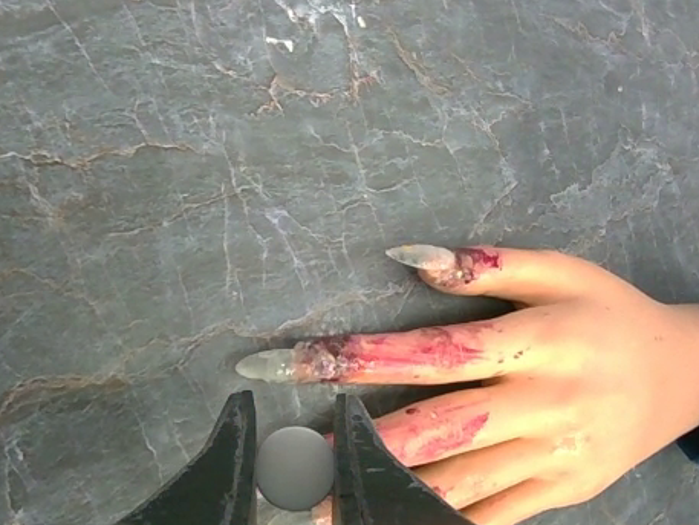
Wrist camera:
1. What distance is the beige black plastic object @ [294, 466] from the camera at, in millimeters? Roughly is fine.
Approximately 124mm.
